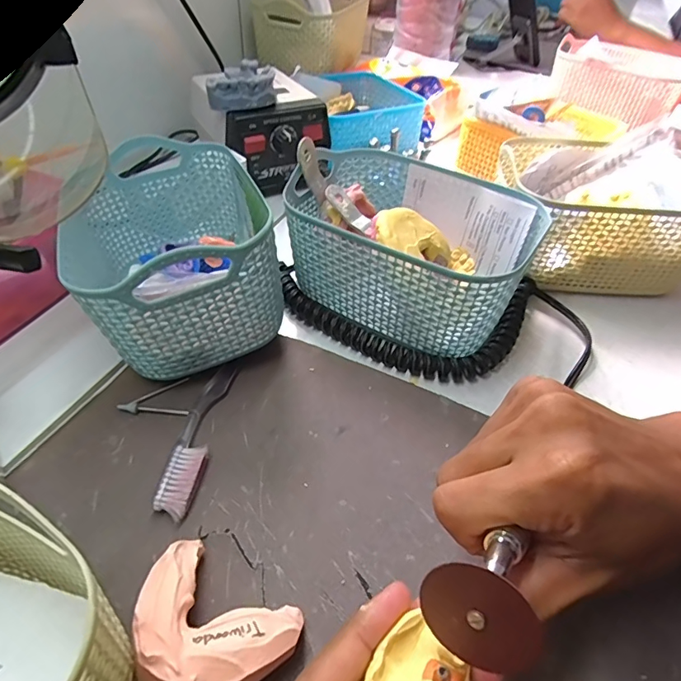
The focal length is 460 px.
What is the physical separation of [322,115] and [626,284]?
0.308 meters

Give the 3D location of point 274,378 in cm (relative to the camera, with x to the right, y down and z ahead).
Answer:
(-4.3, 2.5, 30.3)

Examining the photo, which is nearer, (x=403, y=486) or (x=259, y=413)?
(x=403, y=486)

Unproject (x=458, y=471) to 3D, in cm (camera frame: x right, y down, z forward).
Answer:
(4.8, 5.3, 18.8)

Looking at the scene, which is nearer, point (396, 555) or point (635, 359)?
point (396, 555)

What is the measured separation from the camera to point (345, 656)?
0.150 meters

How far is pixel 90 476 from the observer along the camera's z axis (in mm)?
248

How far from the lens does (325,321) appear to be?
330 millimetres

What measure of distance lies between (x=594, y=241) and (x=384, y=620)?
0.982ft

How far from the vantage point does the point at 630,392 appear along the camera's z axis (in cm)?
31.5

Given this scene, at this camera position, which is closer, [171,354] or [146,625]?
[146,625]

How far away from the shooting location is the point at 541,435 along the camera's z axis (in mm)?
170

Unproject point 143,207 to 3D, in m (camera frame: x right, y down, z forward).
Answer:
(-0.153, -0.104, 0.362)

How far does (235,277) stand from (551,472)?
177mm

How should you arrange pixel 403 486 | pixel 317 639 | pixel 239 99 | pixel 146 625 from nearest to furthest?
pixel 146 625 → pixel 317 639 → pixel 403 486 → pixel 239 99

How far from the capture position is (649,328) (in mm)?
356

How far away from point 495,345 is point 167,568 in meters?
0.235

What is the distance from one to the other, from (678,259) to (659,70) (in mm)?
437

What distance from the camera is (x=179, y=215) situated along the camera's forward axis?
376 millimetres

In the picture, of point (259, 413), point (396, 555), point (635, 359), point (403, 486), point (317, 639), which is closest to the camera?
point (317, 639)

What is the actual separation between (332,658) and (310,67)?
0.610 metres

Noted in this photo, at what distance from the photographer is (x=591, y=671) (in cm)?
19.7

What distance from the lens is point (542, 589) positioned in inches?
6.57
